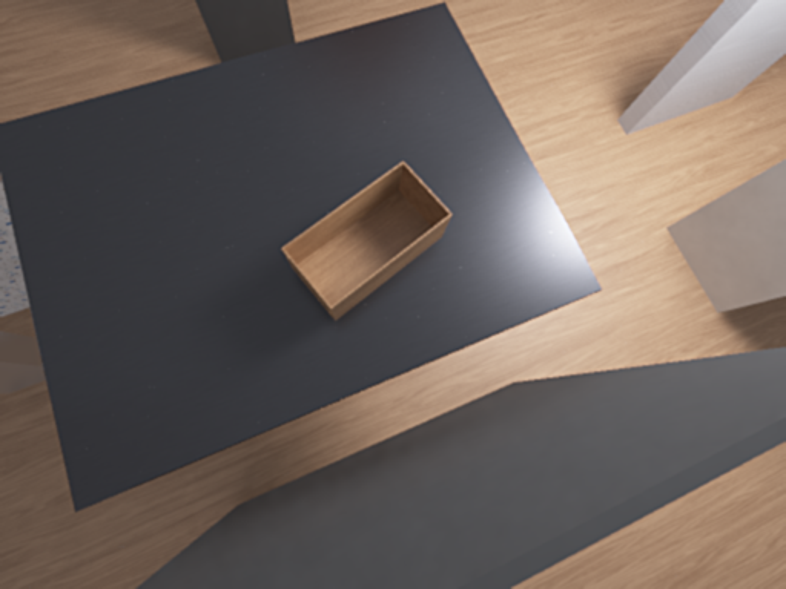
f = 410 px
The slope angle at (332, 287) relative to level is 0°.
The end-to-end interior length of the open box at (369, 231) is 33.2 cm.
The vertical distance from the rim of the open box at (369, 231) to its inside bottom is 12.6 cm.
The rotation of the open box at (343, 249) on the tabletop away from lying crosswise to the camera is 40°.
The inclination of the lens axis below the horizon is 75°.
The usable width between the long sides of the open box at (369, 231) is 16.2 cm.
